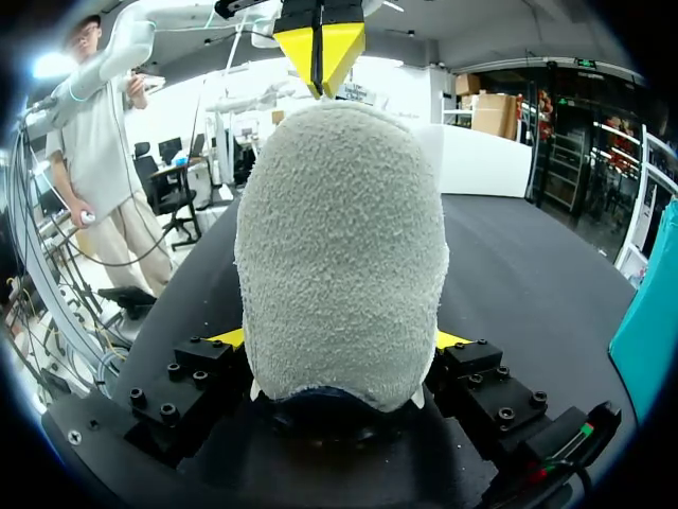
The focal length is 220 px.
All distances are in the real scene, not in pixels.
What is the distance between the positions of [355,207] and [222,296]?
0.162 meters

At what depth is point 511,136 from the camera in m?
2.152

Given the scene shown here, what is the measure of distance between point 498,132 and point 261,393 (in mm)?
3543

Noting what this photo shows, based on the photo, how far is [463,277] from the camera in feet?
0.609

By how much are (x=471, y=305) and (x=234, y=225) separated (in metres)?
0.303

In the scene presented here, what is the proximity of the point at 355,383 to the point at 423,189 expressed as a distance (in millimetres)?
59

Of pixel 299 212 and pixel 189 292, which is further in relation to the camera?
pixel 189 292

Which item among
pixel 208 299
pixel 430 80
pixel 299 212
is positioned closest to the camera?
pixel 299 212

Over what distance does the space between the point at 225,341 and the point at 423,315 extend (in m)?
0.076

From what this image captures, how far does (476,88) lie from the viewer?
298.1 cm

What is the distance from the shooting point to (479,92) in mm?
2962

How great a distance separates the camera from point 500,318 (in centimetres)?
13.8

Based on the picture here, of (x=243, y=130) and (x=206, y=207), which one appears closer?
(x=206, y=207)

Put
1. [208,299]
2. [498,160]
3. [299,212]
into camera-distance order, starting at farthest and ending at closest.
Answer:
[498,160] → [208,299] → [299,212]

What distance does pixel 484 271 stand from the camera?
0.190 metres

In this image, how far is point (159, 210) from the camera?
5.245 ft

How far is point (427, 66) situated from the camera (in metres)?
3.359

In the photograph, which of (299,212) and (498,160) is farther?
(498,160)

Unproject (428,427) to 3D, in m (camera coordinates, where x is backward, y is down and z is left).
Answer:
(-0.081, 0.090, -0.045)

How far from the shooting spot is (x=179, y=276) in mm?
191

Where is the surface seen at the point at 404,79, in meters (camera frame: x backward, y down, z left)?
(-3.578, -3.614, -1.342)

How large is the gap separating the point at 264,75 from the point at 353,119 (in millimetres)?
2298

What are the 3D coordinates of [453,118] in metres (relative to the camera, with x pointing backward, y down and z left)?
(-3.826, -2.889, -2.479)
